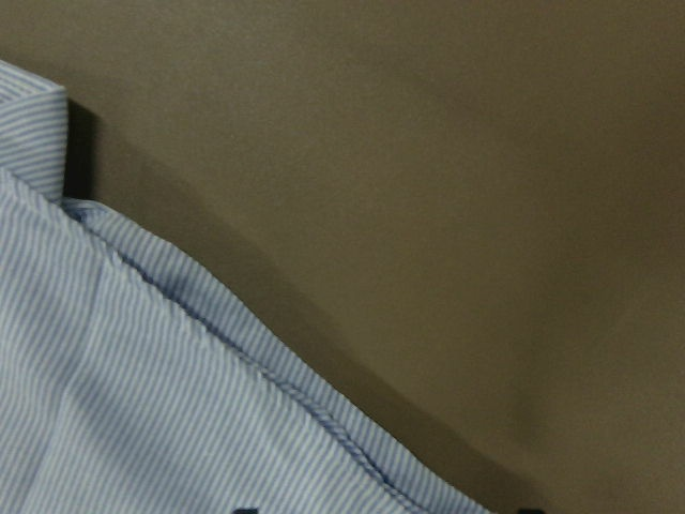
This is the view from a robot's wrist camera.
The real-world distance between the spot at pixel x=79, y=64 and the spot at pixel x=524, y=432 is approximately 19.3 cm.
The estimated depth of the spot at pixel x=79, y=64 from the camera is 16.9 cm.
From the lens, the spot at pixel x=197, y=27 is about 16.4 cm away.
